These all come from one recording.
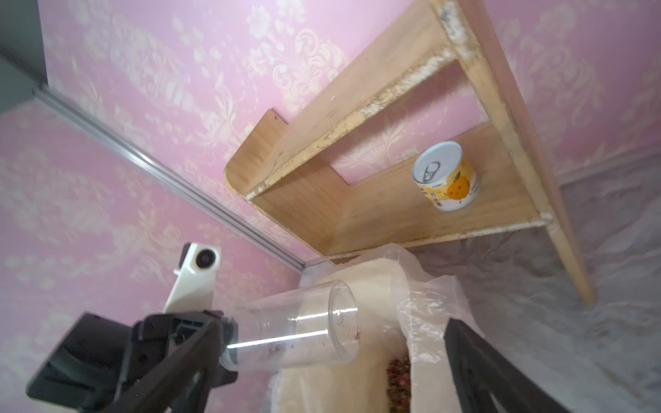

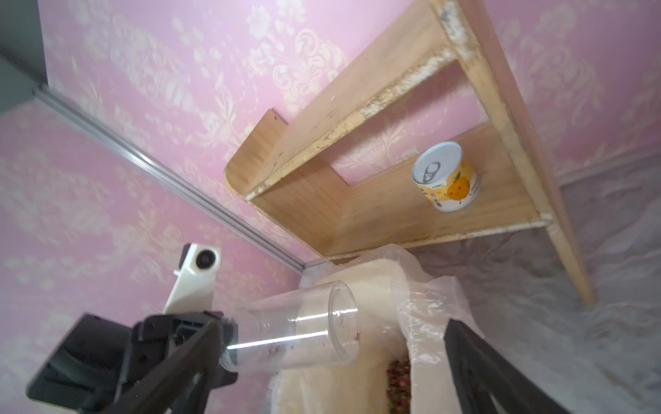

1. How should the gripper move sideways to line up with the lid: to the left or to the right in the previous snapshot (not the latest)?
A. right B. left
A. right
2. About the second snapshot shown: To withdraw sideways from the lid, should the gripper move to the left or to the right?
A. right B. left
B. left
